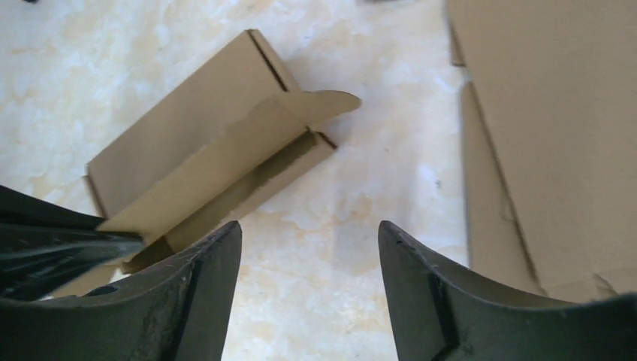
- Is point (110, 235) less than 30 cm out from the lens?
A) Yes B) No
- A
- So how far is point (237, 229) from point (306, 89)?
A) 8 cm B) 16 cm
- B
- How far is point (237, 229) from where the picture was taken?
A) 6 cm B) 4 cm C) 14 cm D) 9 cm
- C
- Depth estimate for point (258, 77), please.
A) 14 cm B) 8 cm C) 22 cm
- C
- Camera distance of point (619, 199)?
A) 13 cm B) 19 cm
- B
